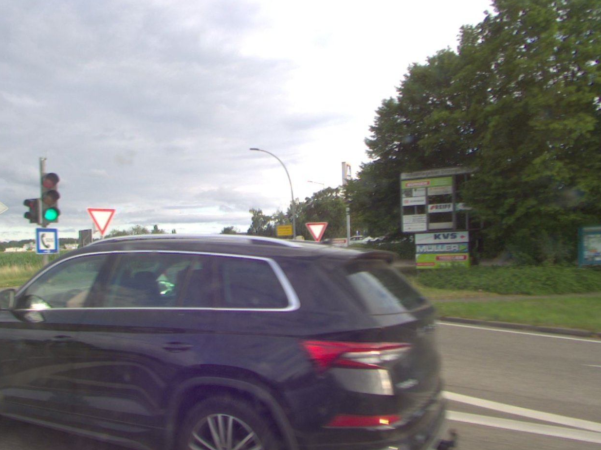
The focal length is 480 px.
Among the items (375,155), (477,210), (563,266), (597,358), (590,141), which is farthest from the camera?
(375,155)

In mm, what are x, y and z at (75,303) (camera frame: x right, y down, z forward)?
(-1646, 549, 3294)

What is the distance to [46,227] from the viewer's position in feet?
35.1

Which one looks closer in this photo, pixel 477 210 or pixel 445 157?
pixel 477 210

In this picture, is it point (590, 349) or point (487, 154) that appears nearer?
point (590, 349)

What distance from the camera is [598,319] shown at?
11068 millimetres

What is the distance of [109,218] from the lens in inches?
501

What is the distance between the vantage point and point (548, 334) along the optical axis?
9.85 metres

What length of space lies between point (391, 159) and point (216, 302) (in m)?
25.6

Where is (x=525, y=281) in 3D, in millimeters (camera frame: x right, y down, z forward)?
(7986, 1991, 18283)

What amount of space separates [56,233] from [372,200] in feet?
62.8

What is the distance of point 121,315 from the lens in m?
2.83

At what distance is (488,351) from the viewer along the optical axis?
26.2 ft

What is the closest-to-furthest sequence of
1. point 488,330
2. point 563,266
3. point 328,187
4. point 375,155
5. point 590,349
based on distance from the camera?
point 590,349 < point 488,330 < point 563,266 < point 375,155 < point 328,187

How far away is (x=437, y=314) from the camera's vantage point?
2.94 meters

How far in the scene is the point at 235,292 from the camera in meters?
2.87

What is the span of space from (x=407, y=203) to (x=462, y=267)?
584cm

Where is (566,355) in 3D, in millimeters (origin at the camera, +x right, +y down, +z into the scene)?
(4018, 1940, 7786)

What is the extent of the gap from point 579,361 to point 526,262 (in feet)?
47.6

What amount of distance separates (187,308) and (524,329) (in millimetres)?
9177

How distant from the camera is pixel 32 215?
34.4ft

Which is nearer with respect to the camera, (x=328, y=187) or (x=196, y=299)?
(x=196, y=299)

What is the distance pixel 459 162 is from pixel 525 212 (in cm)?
724
